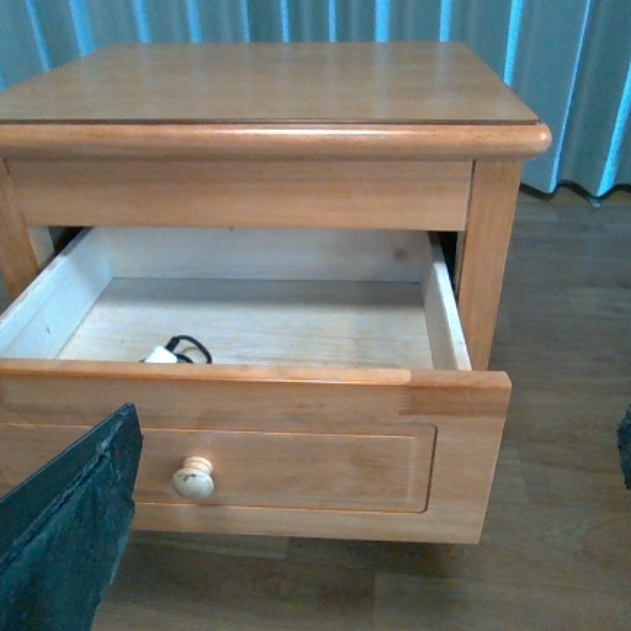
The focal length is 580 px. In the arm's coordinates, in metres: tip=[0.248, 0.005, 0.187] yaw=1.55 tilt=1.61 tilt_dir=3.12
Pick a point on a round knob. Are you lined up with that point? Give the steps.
Round knob: at (193, 478)
Spot straight below the gripper: below the picture
Offset right in the picture ≈ -0.091 m
Offset up in the picture ≈ 0.172 m
Picture right, in the arm's axes = (cos(yaw), sin(yaw)) = (cos(1.55), sin(1.55)) = (0.021, 1.000)
Picture up, in the arm's axes = (-sin(yaw), cos(yaw)) = (-1.000, 0.021)
Move = offset right × picture right + offset up × picture up = -0.091 × (0.021, 1.000) + 0.172 × (-1.000, 0.021) = (-0.174, -0.087) m
New position = tip + move = (0.248, 0.005) + (-0.174, -0.087) = (0.074, -0.082) m
Distance to move = √((-0.174)² + (-0.087)²) = 0.195 m
Lined up (within 0.02 m)? 0.195 ≥ 0.02, so no
